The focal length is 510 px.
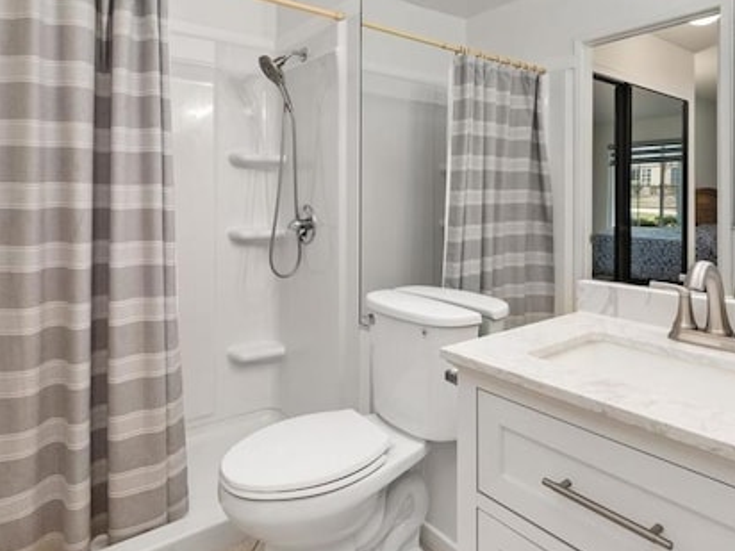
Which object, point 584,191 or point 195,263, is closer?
point 584,191

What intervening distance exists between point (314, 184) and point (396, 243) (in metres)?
0.53

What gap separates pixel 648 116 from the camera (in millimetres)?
1210

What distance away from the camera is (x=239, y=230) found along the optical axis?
2.32 metres

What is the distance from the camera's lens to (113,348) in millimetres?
1597

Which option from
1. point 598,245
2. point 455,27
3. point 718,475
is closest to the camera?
point 718,475

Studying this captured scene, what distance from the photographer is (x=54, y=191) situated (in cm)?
154

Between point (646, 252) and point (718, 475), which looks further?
point (646, 252)

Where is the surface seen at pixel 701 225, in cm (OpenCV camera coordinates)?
(74, -11, 113)

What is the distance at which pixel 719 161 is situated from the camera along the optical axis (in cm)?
109

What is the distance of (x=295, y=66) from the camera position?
2229 millimetres

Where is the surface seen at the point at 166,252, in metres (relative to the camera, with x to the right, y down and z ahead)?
(-0.65, -0.08, 1.66)

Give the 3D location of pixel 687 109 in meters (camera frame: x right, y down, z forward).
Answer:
(0.71, -0.37, 1.13)

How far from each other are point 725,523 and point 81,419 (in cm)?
160

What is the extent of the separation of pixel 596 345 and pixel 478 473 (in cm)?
41

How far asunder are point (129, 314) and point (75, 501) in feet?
1.90

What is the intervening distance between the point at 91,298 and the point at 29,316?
17cm

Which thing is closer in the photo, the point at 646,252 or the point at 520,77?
the point at 646,252

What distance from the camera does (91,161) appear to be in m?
1.55

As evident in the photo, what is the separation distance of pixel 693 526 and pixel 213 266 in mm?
1977

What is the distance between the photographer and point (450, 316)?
4.79ft

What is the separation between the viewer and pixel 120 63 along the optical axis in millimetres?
1573

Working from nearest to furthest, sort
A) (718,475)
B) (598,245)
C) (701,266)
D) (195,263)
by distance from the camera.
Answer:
1. (718,475)
2. (701,266)
3. (598,245)
4. (195,263)
